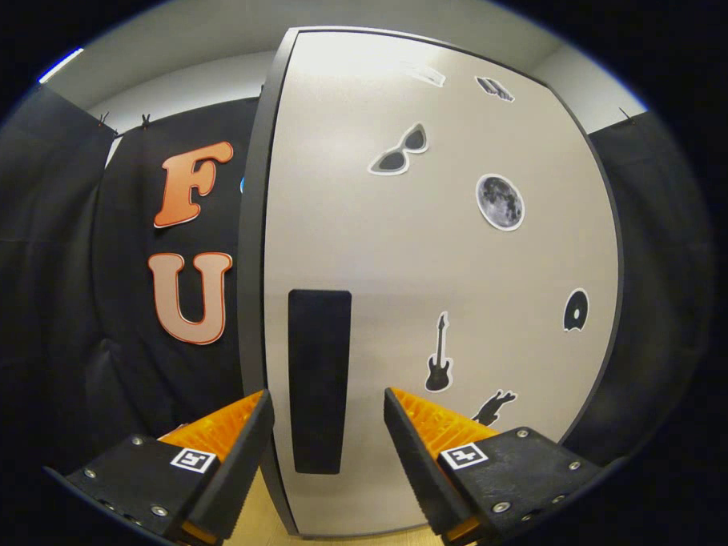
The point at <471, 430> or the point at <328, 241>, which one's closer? point at <471, 430>
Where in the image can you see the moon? <499, 201>
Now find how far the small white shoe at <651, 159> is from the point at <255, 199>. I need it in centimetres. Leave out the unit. Not found
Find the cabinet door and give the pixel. <434, 307>
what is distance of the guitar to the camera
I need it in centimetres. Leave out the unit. 15.1
